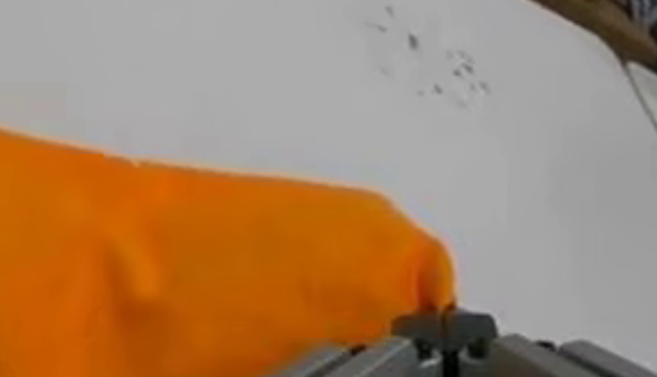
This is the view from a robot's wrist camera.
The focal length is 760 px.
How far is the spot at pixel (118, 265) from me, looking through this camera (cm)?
about 28.0 centimetres
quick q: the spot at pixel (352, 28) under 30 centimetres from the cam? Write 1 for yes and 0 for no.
0
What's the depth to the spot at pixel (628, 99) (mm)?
about 727 millimetres
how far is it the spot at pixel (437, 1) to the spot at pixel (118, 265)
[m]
about 0.395 metres
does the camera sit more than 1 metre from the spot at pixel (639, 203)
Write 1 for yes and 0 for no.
0
